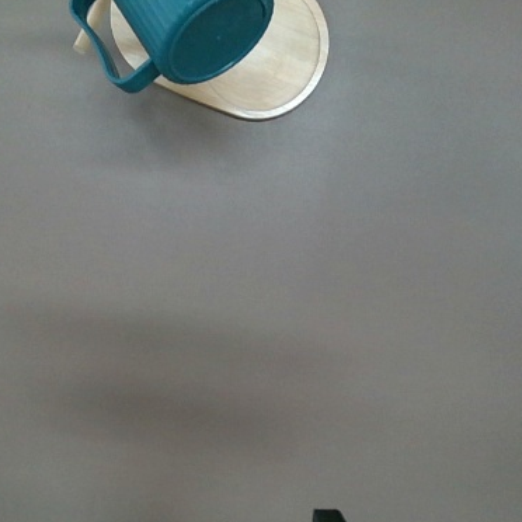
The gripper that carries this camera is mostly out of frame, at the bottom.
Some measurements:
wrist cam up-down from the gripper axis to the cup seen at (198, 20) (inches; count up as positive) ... 8.1
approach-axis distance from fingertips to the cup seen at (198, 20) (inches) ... 5.4
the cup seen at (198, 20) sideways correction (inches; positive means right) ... 0.6
